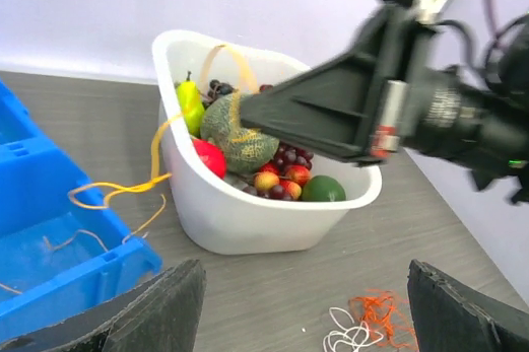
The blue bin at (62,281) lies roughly 26.5 cm from the fingertips.
